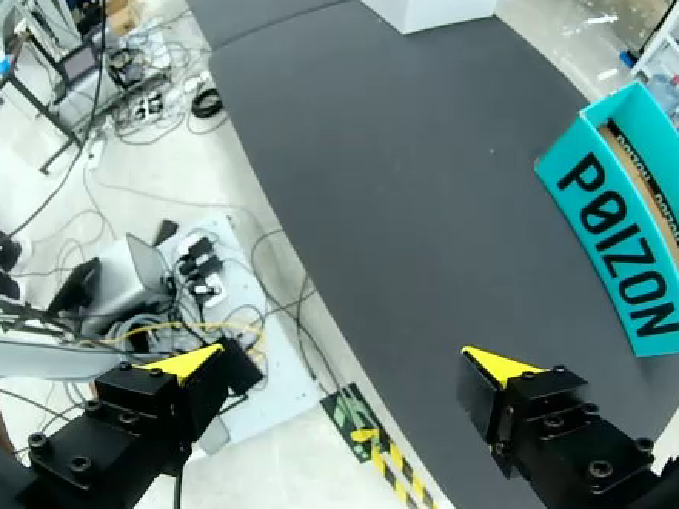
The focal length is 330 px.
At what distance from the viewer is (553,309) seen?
409 mm

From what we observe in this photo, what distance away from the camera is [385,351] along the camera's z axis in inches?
16.18

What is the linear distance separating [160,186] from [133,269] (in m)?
0.61

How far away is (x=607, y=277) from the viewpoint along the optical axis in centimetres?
39.8

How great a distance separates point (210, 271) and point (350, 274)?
0.80 meters

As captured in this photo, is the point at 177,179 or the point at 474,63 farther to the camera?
the point at 177,179

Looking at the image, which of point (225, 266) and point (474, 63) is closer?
point (474, 63)

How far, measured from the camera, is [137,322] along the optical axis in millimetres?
954

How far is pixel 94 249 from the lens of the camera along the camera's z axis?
1.29 metres

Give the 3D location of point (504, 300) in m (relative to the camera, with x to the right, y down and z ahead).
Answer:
(0.233, 0.068, 0.418)

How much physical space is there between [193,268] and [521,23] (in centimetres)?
201.7

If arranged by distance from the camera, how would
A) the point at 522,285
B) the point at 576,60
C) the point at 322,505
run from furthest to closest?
the point at 576,60, the point at 322,505, the point at 522,285

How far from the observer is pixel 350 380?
1.12 meters

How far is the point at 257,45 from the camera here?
0.57 m

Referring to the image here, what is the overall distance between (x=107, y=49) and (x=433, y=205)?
2428 millimetres

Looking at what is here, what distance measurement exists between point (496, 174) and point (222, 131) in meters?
1.33

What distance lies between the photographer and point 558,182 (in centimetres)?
42.7

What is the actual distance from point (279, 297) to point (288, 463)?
655 mm

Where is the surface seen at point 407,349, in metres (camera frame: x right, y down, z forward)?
(0.088, 0.126, 0.410)

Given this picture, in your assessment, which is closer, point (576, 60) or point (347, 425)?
point (347, 425)

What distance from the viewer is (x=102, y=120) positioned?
1485mm

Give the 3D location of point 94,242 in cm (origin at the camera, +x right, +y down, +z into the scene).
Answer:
(-123.0, -4.4, 130.1)

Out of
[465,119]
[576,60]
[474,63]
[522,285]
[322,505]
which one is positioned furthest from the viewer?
[576,60]
